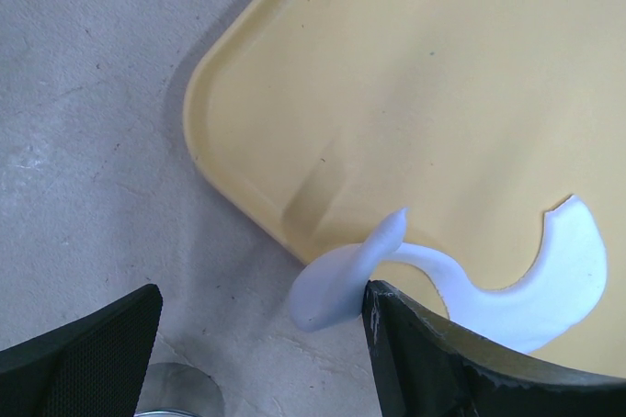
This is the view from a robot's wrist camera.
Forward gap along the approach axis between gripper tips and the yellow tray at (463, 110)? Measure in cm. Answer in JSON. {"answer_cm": 7.5}
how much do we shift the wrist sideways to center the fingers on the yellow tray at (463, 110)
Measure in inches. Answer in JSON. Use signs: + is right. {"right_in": 3.5}
